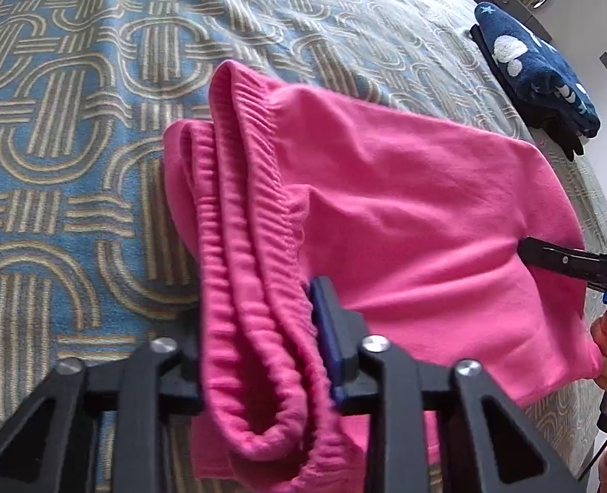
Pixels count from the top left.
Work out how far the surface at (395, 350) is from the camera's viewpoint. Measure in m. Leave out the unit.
0.082
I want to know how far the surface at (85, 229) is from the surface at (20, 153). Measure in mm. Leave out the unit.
55
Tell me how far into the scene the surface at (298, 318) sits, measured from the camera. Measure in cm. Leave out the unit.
9.2
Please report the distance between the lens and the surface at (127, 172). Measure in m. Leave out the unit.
0.121
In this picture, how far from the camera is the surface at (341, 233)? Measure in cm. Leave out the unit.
12.9
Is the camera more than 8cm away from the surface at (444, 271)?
Yes.
